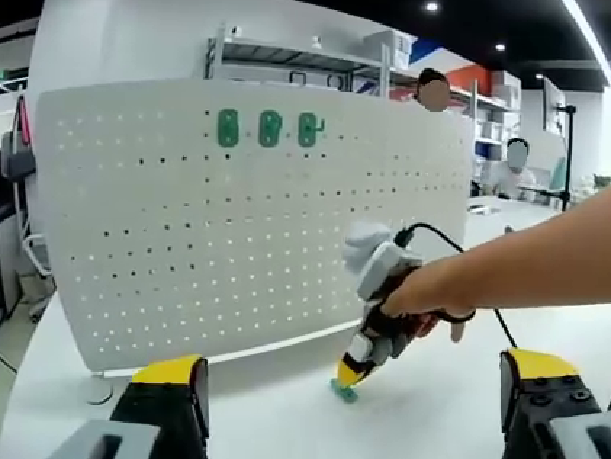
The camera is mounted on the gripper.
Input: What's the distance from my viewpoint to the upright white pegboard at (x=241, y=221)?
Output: About 376 mm.
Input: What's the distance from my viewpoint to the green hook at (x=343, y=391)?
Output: About 347 mm.
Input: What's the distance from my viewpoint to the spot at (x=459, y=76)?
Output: About 3707 mm.
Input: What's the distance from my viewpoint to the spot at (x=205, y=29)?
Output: About 2226 mm.
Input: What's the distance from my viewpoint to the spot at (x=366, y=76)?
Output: About 2952 mm.
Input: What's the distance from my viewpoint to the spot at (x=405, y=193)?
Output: About 483 mm.
